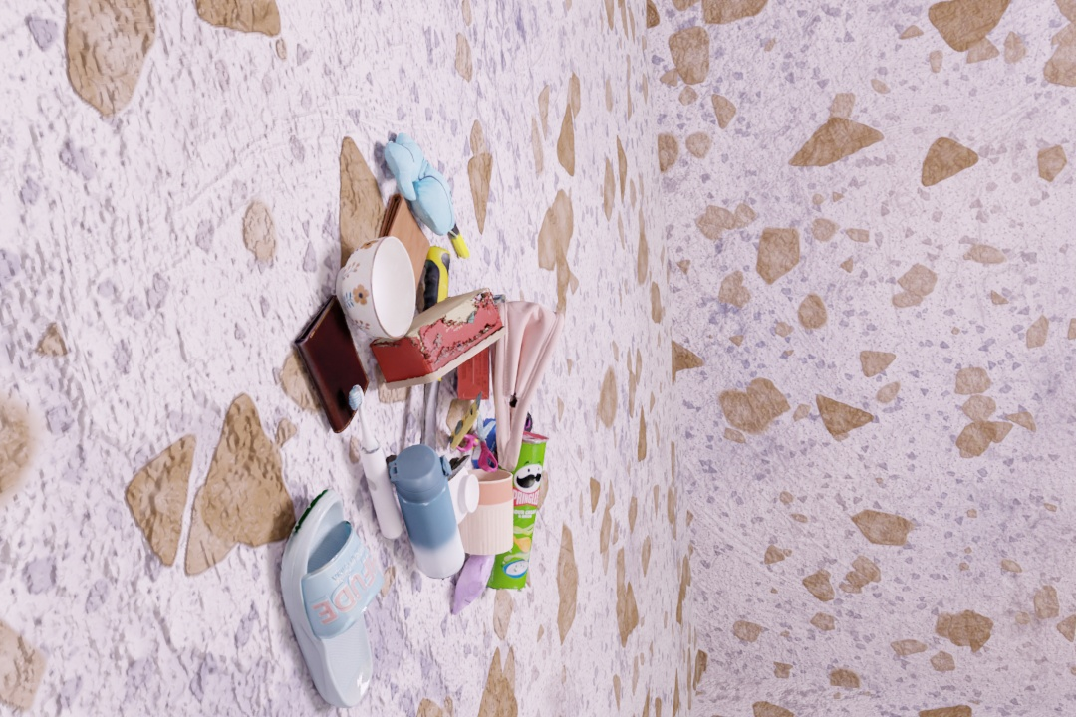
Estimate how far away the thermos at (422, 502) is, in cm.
110.2
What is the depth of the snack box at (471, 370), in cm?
127.6
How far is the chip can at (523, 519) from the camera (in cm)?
137.9
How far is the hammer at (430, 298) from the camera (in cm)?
118.2
